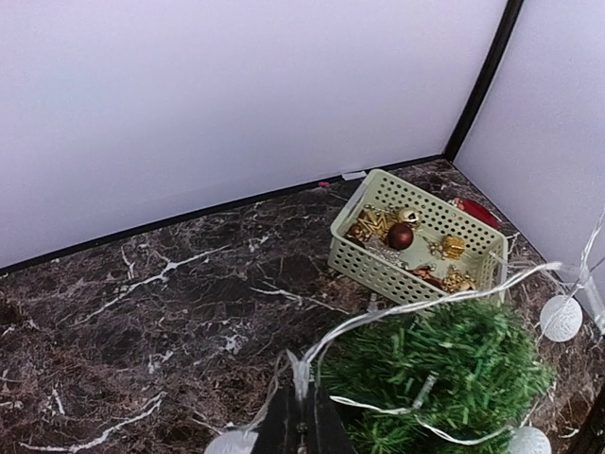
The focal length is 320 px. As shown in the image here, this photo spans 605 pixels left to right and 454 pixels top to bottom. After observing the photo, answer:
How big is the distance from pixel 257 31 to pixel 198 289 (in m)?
0.39

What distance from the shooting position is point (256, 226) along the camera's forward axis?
56.9cm

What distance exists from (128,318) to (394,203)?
51.2cm

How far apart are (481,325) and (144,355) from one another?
1.318ft

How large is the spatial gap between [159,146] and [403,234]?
16.92 inches

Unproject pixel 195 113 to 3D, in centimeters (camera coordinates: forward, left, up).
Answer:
(45.6, 15.0, 17.3)

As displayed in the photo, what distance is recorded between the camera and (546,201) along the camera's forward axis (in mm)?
644

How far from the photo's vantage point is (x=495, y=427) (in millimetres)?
159

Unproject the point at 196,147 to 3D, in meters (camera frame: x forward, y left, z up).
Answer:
(0.501, 0.160, 0.132)

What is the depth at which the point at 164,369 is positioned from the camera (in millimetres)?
378

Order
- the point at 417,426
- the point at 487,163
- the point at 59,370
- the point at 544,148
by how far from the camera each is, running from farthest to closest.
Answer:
the point at 487,163 > the point at 544,148 > the point at 59,370 > the point at 417,426

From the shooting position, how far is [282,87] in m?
0.50

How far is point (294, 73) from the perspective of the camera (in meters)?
0.49

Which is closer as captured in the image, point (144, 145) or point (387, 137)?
point (144, 145)

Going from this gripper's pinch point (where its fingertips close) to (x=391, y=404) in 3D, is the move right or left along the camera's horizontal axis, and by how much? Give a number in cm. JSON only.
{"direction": "right", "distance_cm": 5.7}

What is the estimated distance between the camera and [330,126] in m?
0.61

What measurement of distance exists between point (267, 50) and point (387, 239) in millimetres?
378

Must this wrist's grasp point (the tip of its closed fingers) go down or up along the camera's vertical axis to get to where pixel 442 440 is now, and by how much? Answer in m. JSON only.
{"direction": "down", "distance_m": 0.085}

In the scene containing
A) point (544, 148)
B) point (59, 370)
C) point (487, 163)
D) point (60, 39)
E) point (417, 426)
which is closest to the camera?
point (417, 426)

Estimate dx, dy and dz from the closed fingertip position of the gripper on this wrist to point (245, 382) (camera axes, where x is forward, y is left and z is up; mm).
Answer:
(293, 66, -146)

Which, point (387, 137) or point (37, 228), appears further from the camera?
point (387, 137)

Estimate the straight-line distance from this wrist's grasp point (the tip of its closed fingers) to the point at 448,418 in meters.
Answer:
0.12

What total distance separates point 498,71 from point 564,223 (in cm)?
42.1

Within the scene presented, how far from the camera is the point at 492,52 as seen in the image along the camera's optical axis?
633 millimetres

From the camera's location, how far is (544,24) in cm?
49.3

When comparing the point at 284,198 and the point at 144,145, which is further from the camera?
the point at 284,198

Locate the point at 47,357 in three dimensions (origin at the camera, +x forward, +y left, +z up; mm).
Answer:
(346, 353, -184)
